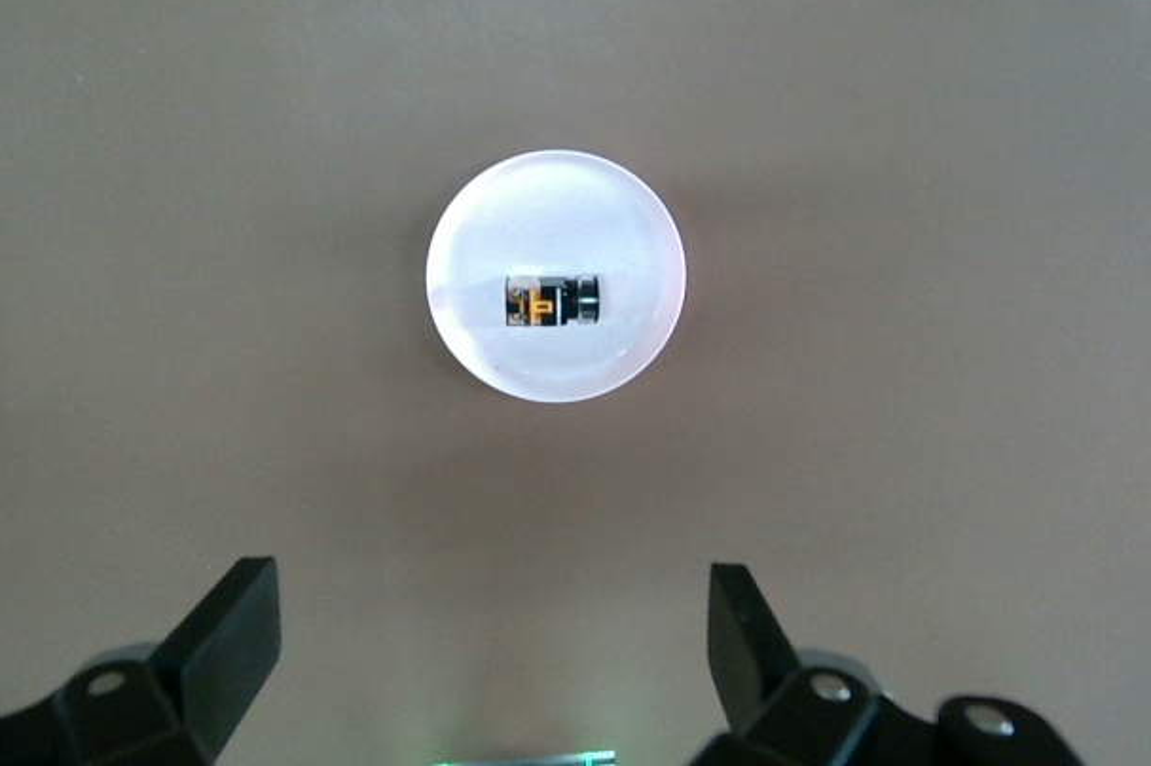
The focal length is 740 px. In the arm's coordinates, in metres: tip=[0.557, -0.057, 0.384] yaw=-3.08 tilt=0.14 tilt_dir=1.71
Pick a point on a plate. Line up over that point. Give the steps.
Plate: at (564, 215)
Spot straight below the gripper: (523, 261)
Error right in the picture ≈ 0.030 m
Error up in the picture ≈ 0.034 m
Picture right, in the arm's axes = (cos(yaw), sin(yaw)) = (cos(-3.08), sin(-3.08)) = (-0.998, -0.062)
Picture up, in the arm's axes = (-sin(yaw), cos(yaw)) = (0.062, -0.998)
Move = error right × picture right + error up × picture up = 0.030 × (-0.998, -0.062) + 0.034 × (0.062, -0.998) = (-0.028, -0.036) m
Target = tip + move = (0.557, -0.057) + (-0.028, -0.036) = (0.529, -0.093) m
Length of the move = √((-0.028)² + (-0.036)²) = 0.046 m
Lined up before moving (within 0.02 m)? 0.046 ≥ 0.02, so no
